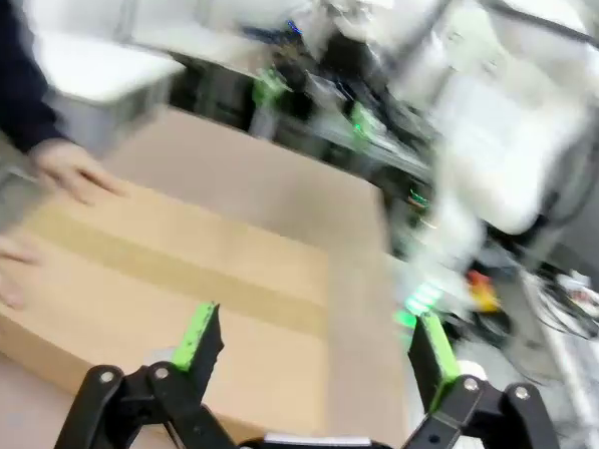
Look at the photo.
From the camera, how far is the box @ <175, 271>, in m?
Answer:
Somewhere near 0.356 m.
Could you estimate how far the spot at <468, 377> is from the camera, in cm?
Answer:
The camera is 9.6 cm from the spot at <468, 377>.
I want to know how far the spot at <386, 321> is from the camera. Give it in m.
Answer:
About 0.556 m.
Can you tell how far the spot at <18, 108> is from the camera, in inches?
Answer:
Approximately 15.1 in.
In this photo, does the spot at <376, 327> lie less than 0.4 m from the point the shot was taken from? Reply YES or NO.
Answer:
NO
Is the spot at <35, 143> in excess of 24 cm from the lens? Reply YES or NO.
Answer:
YES
